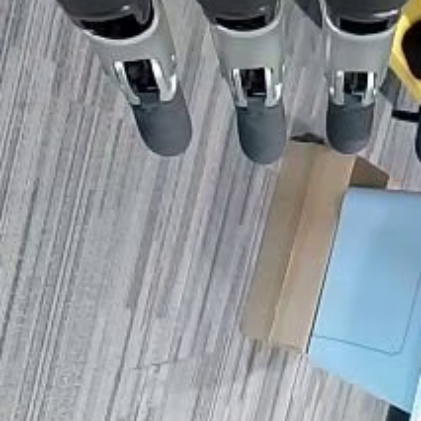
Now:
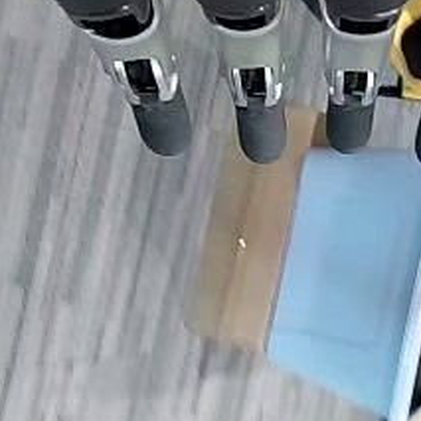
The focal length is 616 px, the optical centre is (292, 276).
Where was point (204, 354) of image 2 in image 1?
[252, 352]
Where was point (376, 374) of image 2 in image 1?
[400, 377]
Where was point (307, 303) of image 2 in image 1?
[343, 316]
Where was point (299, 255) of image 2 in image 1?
[337, 277]
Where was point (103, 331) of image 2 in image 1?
[182, 338]
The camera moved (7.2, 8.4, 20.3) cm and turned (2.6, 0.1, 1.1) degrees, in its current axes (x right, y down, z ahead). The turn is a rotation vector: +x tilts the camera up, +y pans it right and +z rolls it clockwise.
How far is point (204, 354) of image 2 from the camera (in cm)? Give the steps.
Match in image 1: (252, 352)
Lens distortion: small
Without the rotation = (252, 352) rotated by (-2.6, -0.1, -1.1) degrees = (252, 381)
Disparity in x = 252 - 204 = 48 px
Pixels from centre = 252 - 292 = -40 px
Depth = (focal length · move right - pixels from centre · move ahead) / disparity = (616 · 7.2 - (-40) · 20.3) / 48 = (4435.2 - (-812)) / 48 = 5247.2 / 48 = 109.3 cm
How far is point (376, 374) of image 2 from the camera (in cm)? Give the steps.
Match in image 1: (400, 377)
Lens distortion: small
Without the rotation = (400, 377) rotated by (-2.6, -0.1, -1.1) degrees = (402, 404)
Disparity in y = 404 - 374 = 30 px
Pixels from centre = 404 - 276 = 128 px
Depth = (focal length · move down - pixels from centre · move ahead) / disparity = (616 · 8.4 - 128 · 20.3) / 30 = (5174.4 - 2598.4) / 30 = 2576 / 30 = 85.9 cm
